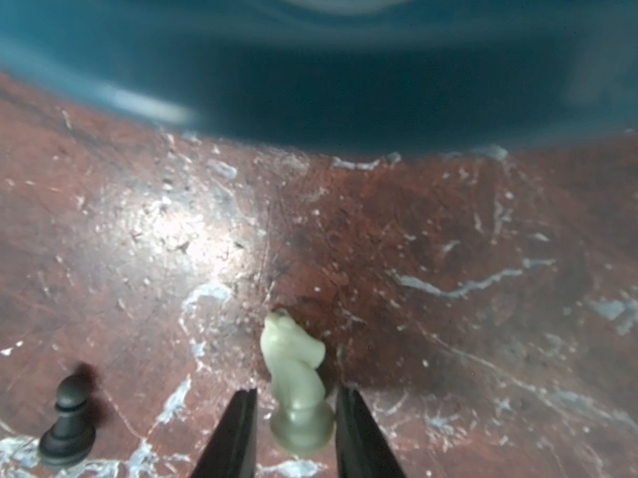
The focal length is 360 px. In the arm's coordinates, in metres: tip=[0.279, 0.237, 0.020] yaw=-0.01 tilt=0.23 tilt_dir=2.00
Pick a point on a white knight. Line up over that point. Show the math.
White knight: at (299, 386)
Going straight down, the gripper lands at: (296, 399)
Gap right in the image: about 0.001 m
Gap up in the image: about 0.003 m
Image right, in the arm's axes = (cos(yaw), sin(yaw)) = (cos(-0.01), sin(-0.01)) = (1.000, -0.010)
Image up, in the arm's axes = (-sin(yaw), cos(yaw)) = (0.010, 1.000)
Move = gap right * image right + gap up * image up = 0.001 * (1.000, -0.010) + 0.003 * (0.010, 1.000) = (0.001, 0.003) m
Goal = tip + move = (0.279, 0.237) + (0.001, 0.003) = (0.280, 0.240) m
Distance to move = sqrt(0.001^2 + 0.003^2) = 0.003 m
Lined up to begin with (within 0.02 m)? 0.003 < 0.02, so yes
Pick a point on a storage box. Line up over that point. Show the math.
Storage box: at (290, 75)
Going straight down, the gripper lands at: (296, 399)
Gap right in the image: about -0.003 m
Gap up in the image: about 0.079 m
Image right, in the arm's axes = (cos(yaw), sin(yaw)) = (cos(-0.01), sin(-0.01)) = (1.000, -0.010)
Image up, in the arm's axes = (-sin(yaw), cos(yaw)) = (0.010, 1.000)
Move = gap right * image right + gap up * image up = -0.003 * (1.000, -0.010) + 0.079 * (0.010, 1.000) = (-0.002, 0.079) m
Goal = tip + move = (0.279, 0.237) + (-0.002, 0.079) = (0.277, 0.316) m
Distance to move = sqrt((-0.002)^2 + 0.079^2) = 0.079 m
Lined up to begin with (within 0.02 m)? 0.079 >= 0.02, so no
